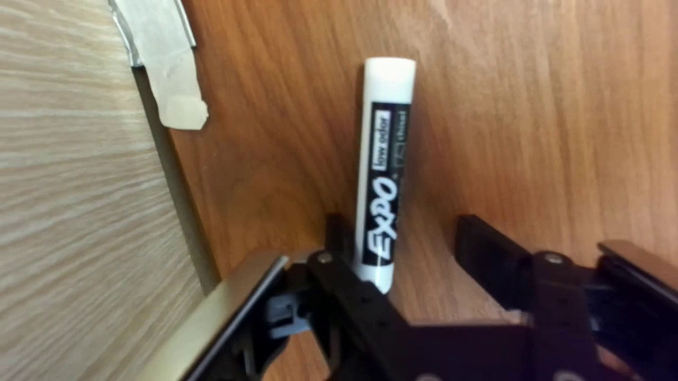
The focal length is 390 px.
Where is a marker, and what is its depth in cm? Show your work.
Pixel: (384, 174)
Opposite edges: (358, 174), (402, 176)
Size in the image = √((402 - 358)² + (176 - 174)²) = 44 px
Real size ≈ 1.7 cm
Depth = focal length · real size / size in the image = 390 · 1.7 / 44 = 15.1 cm
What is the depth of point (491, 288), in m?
0.137
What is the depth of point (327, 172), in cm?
17.0
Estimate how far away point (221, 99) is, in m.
0.166
